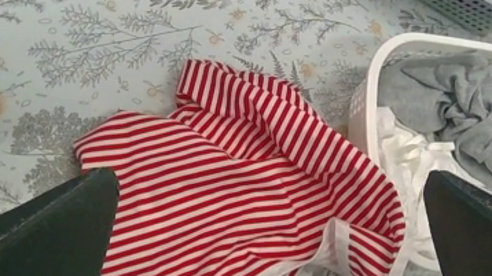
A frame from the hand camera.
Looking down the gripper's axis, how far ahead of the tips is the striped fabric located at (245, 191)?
0.170 meters

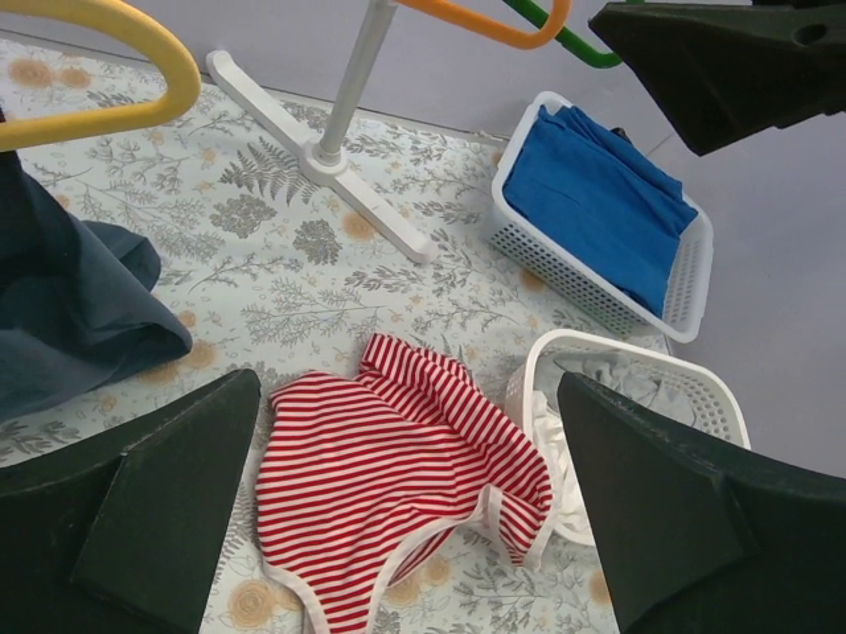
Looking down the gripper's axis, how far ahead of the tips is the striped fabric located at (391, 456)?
0.142 meters

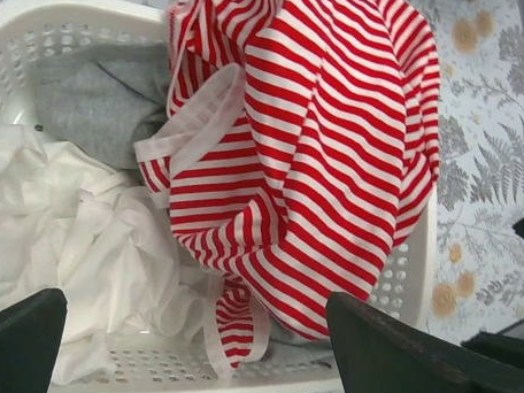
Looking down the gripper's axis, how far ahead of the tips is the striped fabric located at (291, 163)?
0.091 meters

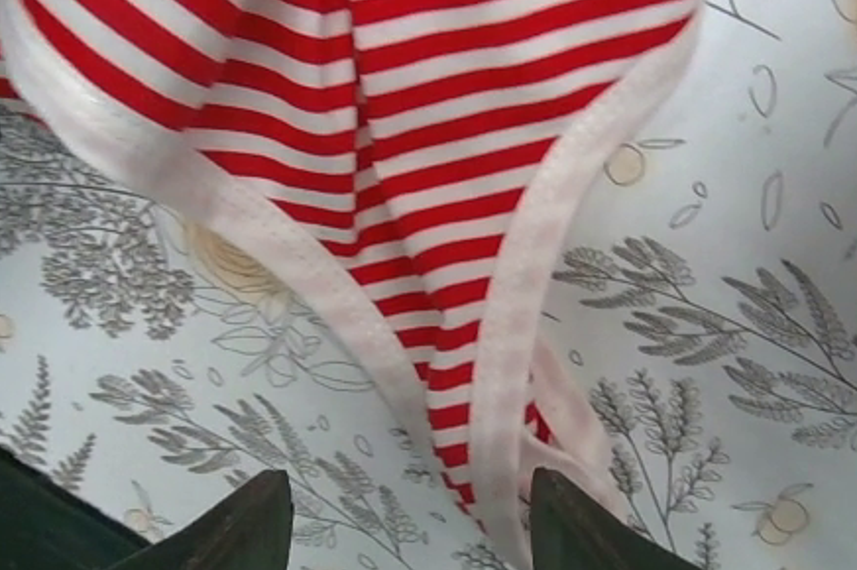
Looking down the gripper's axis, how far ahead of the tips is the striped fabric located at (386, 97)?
0.082 meters

